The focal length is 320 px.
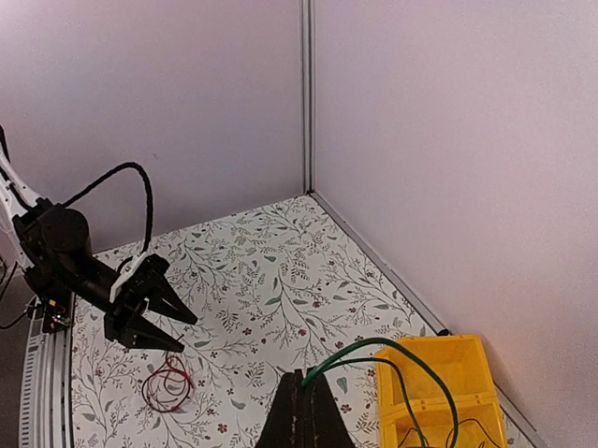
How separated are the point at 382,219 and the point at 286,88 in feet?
1.446

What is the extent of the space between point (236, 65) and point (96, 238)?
2.061 ft

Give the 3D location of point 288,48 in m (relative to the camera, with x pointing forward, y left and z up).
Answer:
(0.761, 0.028, 0.468)

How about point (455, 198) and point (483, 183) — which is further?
point (455, 198)

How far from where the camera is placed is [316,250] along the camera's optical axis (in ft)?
2.517

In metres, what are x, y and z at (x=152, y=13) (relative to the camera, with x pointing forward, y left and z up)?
(0.570, 0.339, 0.484)

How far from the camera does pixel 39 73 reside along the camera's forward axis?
0.517m

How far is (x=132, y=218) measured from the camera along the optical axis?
0.831 m

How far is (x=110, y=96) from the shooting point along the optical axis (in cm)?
63.7

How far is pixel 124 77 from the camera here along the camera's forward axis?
627 millimetres

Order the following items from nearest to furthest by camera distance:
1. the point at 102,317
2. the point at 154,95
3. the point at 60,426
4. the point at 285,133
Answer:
the point at 60,426 < the point at 102,317 < the point at 154,95 < the point at 285,133

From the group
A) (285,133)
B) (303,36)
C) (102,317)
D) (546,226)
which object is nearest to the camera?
(546,226)

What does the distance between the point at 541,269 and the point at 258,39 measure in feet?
2.563

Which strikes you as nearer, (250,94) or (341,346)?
(341,346)

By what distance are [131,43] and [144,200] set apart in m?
0.425

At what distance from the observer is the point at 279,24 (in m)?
0.713

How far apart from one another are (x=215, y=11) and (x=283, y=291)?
67.3 cm

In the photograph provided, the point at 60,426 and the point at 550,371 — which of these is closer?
the point at 550,371

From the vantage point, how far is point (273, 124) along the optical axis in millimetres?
871

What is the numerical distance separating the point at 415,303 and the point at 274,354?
1.035ft

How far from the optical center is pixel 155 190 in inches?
32.24

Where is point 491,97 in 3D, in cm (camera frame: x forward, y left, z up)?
(36.6, -26.9, 17.6)

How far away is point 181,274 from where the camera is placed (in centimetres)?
70.6
